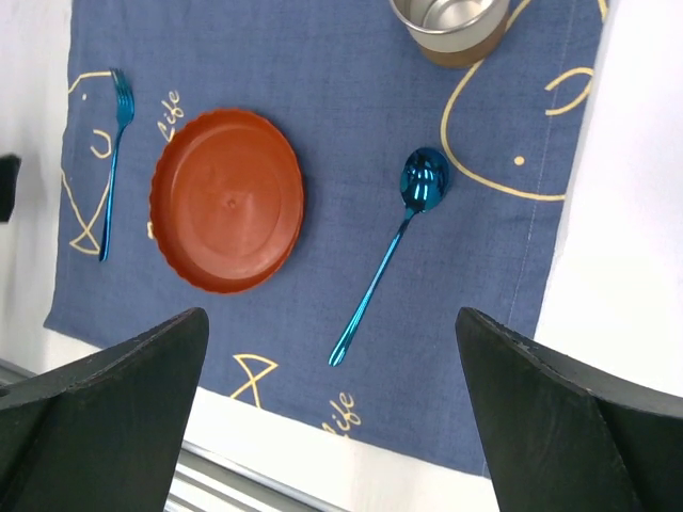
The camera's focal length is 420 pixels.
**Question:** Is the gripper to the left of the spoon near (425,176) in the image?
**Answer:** yes

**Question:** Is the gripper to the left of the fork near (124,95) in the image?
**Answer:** no

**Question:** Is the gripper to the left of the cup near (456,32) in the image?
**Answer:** yes

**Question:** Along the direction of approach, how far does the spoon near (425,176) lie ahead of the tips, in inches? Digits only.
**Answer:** 6.8

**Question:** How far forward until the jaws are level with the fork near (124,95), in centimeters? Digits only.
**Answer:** 34.8

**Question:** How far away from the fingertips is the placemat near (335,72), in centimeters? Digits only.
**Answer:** 28.2

